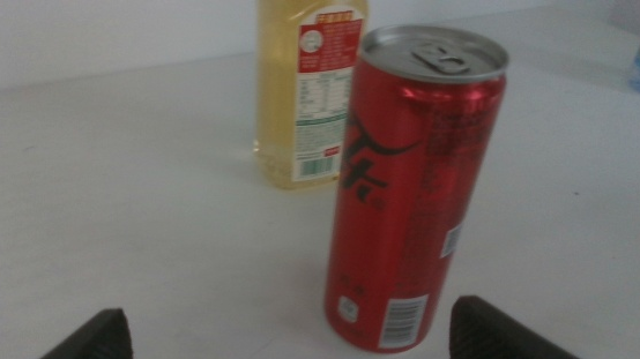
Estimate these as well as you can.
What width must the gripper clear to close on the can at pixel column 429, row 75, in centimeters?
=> It measures about 5.2 centimeters.
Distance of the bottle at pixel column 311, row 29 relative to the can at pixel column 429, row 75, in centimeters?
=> My estimate is 14.7 centimeters.
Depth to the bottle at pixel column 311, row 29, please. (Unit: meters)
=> About 0.305 meters.
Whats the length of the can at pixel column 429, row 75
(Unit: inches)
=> Roughly 6.0 inches.
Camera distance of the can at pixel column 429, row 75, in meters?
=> Its depth is about 0.174 meters.
